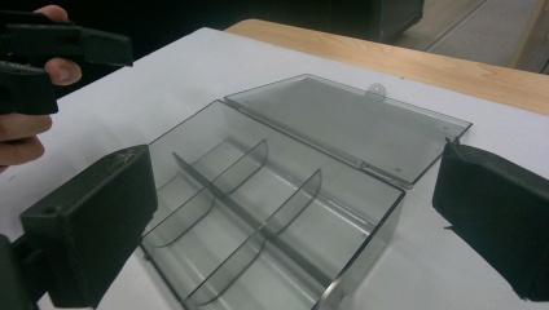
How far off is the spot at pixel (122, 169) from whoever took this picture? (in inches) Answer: 2.7 inches
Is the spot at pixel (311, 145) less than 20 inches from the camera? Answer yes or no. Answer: yes
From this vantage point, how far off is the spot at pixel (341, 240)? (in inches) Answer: 7.5 inches
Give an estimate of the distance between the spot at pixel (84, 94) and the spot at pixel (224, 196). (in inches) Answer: 13.7 inches
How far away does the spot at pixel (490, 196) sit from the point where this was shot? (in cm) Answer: 6.5 centimetres
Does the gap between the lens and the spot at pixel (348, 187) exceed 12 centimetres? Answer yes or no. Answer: yes
